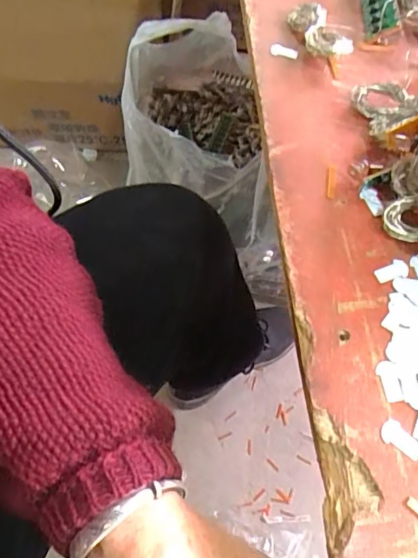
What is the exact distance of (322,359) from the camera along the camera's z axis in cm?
20.6

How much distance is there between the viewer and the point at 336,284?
0.222m

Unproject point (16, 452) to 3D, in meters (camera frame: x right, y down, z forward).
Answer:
(-0.080, 0.073, 0.207)

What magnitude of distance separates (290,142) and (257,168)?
0.327 meters

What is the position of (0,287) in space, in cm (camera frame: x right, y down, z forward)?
(-10.4, 0.4, 24.7)

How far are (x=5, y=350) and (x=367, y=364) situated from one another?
167 mm

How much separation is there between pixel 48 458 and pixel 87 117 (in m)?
0.794

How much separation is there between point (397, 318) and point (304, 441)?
54.4cm

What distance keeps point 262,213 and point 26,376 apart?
1.415 feet

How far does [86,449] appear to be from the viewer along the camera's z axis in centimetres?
21.1

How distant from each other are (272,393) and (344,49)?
561 millimetres

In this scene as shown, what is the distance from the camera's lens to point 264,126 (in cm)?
27.0

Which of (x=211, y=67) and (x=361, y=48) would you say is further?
(x=211, y=67)

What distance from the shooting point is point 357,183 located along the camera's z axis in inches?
9.73

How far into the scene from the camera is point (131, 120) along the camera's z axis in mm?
620

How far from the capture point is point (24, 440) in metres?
0.208

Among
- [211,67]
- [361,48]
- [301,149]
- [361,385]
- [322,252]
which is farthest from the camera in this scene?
[211,67]

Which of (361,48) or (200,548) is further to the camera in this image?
(361,48)

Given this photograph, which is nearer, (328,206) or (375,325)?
(375,325)

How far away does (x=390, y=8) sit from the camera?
29.2cm

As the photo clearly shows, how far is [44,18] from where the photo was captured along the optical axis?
2.544 feet

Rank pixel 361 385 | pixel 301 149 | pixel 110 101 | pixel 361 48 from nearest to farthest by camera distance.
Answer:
pixel 361 385 < pixel 301 149 < pixel 361 48 < pixel 110 101

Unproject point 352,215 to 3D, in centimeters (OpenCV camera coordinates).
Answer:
(7.5, -3.3, 24.1)
